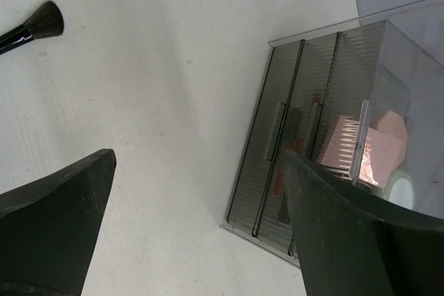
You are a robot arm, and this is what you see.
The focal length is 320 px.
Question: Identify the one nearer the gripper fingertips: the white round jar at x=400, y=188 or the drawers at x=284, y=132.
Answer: Closest is the drawers.

